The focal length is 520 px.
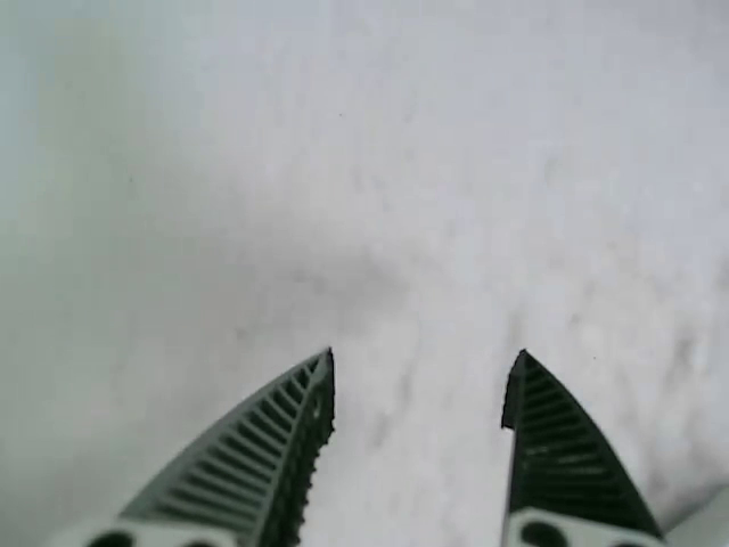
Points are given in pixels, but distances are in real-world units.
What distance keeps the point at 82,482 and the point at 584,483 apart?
144 millimetres

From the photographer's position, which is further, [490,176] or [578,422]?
[490,176]

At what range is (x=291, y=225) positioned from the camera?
0.161 metres

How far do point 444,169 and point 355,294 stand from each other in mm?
48

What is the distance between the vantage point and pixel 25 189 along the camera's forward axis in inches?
6.37

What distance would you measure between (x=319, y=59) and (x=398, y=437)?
12.0 centimetres

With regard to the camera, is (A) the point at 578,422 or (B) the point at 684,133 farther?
(B) the point at 684,133

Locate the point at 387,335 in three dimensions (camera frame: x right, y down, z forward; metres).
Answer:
(0.011, 0.021, 0.160)

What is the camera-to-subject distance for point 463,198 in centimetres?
16.2

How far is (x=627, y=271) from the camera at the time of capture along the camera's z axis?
0.162 metres

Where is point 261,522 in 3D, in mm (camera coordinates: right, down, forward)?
(-14, 39, 80)

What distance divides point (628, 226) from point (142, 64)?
16.0cm

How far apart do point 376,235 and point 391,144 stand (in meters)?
0.029

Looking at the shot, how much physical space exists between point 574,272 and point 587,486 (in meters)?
0.091

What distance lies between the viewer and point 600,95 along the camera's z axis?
0.537 ft

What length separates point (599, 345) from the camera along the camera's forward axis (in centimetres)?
16.1

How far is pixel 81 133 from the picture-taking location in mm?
162

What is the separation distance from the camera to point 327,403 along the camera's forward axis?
0.117m

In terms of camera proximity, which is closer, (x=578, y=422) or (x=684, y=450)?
(x=578, y=422)

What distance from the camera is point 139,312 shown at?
16.0 centimetres

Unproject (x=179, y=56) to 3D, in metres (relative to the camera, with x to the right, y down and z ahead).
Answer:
(-0.055, -0.066, 0.163)
